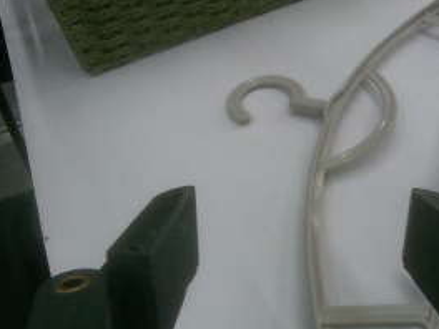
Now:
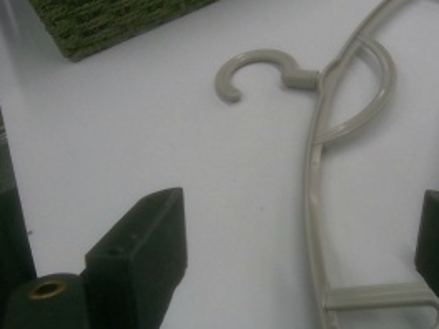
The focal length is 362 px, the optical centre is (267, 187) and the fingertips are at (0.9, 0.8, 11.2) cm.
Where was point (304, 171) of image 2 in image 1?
[307, 194]
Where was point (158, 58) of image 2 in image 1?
[173, 78]
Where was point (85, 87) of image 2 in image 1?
[102, 101]
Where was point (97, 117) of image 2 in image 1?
[113, 130]
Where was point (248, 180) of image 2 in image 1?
[254, 200]
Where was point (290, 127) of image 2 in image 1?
[295, 151]
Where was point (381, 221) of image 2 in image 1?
[377, 245]
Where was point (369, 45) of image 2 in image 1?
[373, 78]
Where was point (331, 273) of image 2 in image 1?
[329, 291]
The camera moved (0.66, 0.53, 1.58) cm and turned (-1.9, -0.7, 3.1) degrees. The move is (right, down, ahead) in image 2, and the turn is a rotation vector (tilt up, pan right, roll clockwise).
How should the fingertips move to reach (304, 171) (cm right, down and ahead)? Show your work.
Match in image 1: (307, 194)
Lens distortion: small
Corrected for the turn = (307, 194) rotated by (1.9, 0.7, -3.1) degrees = (311, 180)
Disparity in y = 180 - 171 = 9 px, too small to triangulate
Depth by eye ≈ 22.3 cm
Right of the camera = (x - centre x) * depth / focal length = (304 - 267) * 22.3 / 362 = 2.3 cm
Down from the camera = (y - centre y) * depth / focal length = (171 - 187) * 22.3 / 362 = -1.0 cm
From the fingertips = (right, down, depth) - fingertips = (2.3, -1.0, 22.3) - (0.9, 0.8, 11.2) = (1.4, -1.8, 11.1) cm
Would the fingertips close on that exact spot? no
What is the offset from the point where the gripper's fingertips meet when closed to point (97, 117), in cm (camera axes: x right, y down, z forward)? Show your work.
Match in image 1: (113, 130)
Lens distortion: small
Corrected for the turn = (113, 130) rotated by (1.9, 0.7, -3.1) degrees = (114, 126)
Disparity in x = 114 - 97 = 17 px
Pixels from centre = 114 - 267 = -153 px
Depth = (focal length * move right - pixels from centre * move ahead) / disparity = (362 * 0.66 - (-153) * 1.58) / 17 = (238.92 - (-241.74)) / 17 = 480.66 / 17 = 28.3 cm
Right of the camera = (x - centre x) * depth / focal length = (97 - 267) * 28.3 / 362 = -13.3 cm
Down from the camera = (y - centre y) * depth / focal length = (117 - 187) * 28.3 / 362 = -5.5 cm
From the fingertips = (right, down, depth) - fingertips = (-13.3, -5.5, 28.3) - (0.9, 0.8, 11.2) = (-14.2, -6.3, 17.1) cm
Would the fingertips close on that exact spot? no
